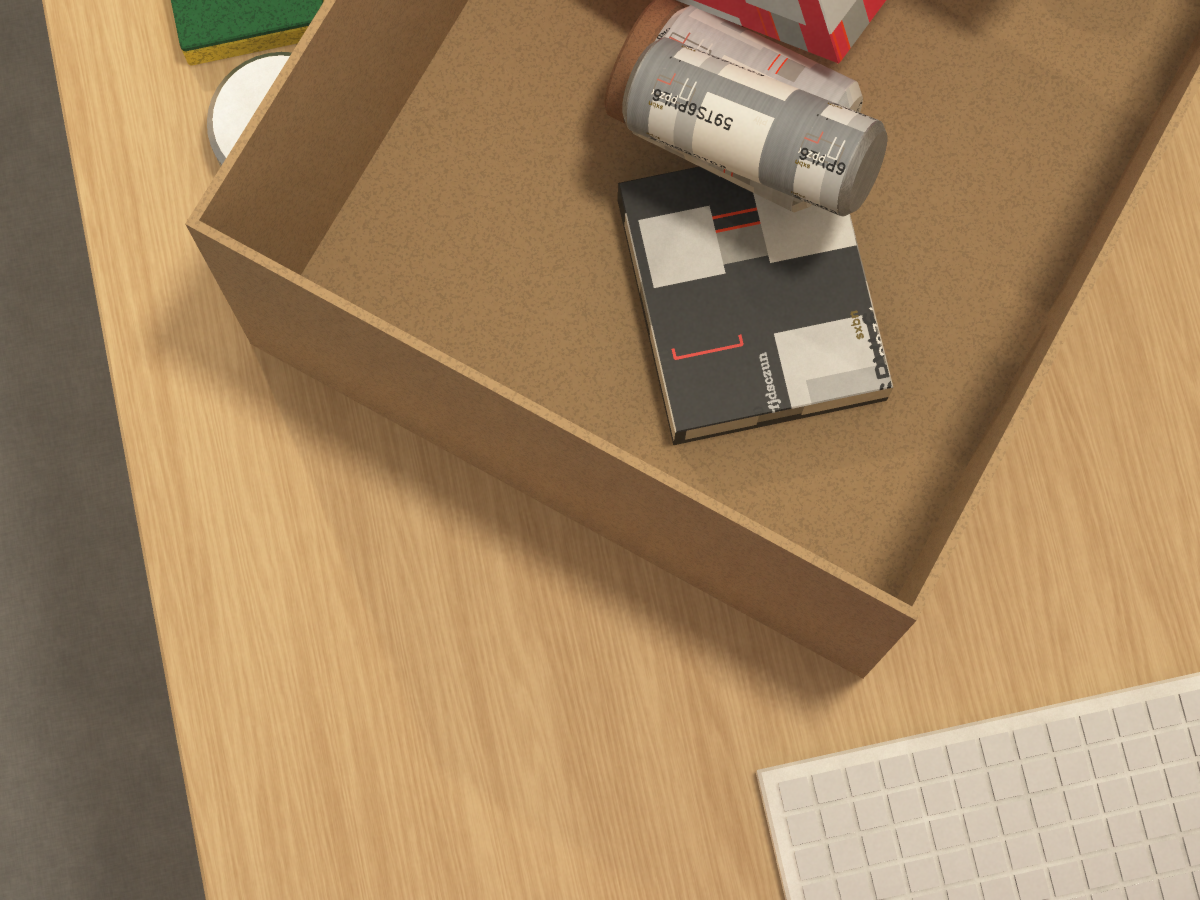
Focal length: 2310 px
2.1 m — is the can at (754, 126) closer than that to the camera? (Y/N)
Y.
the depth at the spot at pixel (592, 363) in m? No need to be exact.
1.3 m.
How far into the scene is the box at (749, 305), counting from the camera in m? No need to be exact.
1.3 m.
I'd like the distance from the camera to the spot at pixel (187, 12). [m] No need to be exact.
1.4 m.
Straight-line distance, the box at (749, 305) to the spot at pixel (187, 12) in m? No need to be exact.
0.4 m.
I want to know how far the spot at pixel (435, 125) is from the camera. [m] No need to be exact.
1.4 m.
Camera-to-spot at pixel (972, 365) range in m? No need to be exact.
1.3 m.
